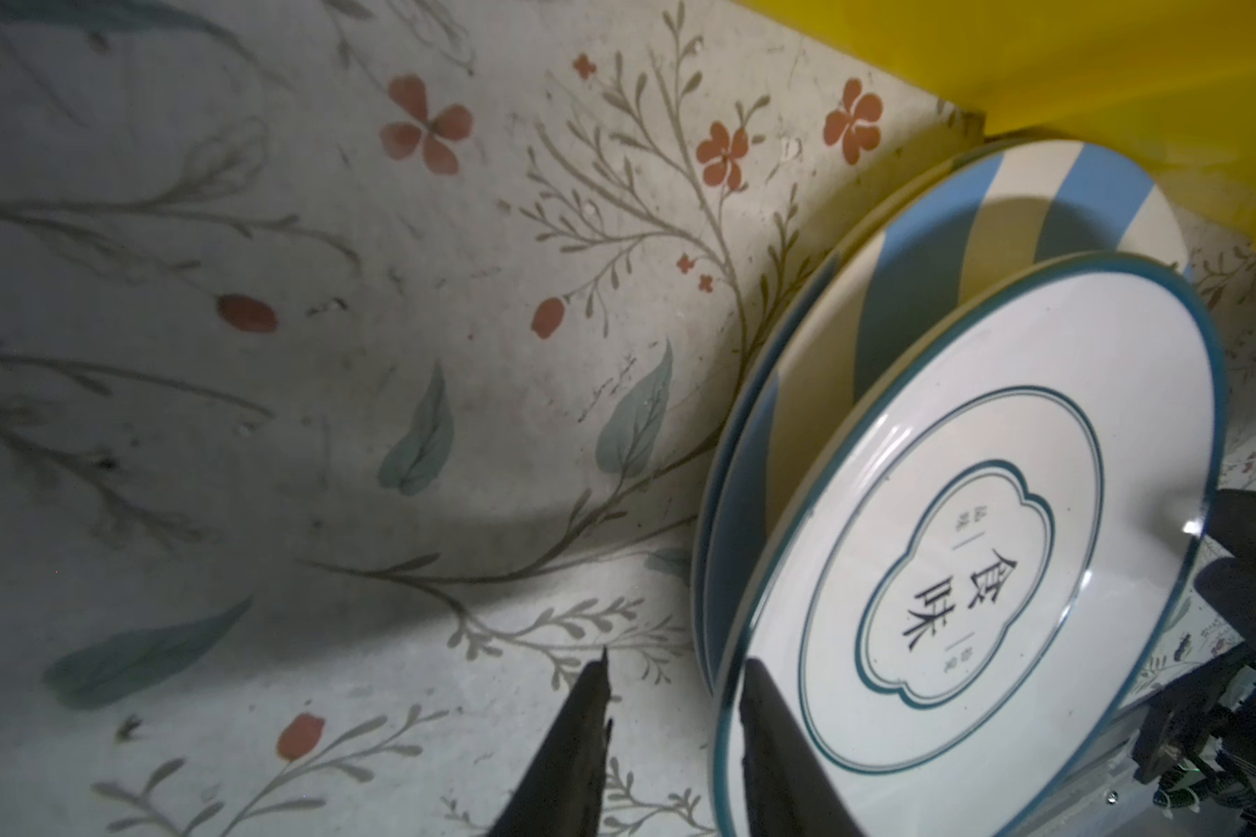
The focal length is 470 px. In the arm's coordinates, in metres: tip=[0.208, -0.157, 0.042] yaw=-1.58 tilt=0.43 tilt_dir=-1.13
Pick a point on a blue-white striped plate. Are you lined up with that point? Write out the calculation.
Blue-white striped plate: at (1049, 199)
Going straight down, the gripper lands at: (618, 592)
Offset right in the image ~ 0.115 m
Offset up in the image ~ 0.092 m
Image right, in the arm's axes = (cos(yaw), sin(yaw)) = (cos(-1.58), sin(-1.58)) = (-0.009, -1.000)
Image up, in the arm's axes = (-sin(yaw), cos(yaw)) = (1.000, -0.009)
Move = offset right * image right + offset up * image up = 0.115 * (-0.009, -1.000) + 0.092 * (1.000, -0.009) = (0.091, -0.116) m
Target = tip + move = (0.208, -0.157) + (0.091, -0.116) = (0.299, -0.273) m
Distance to move = sqrt(0.091**2 + (-0.116)**2) = 0.147 m
Lined up (within 0.02 m)? 0.147 >= 0.02, so no
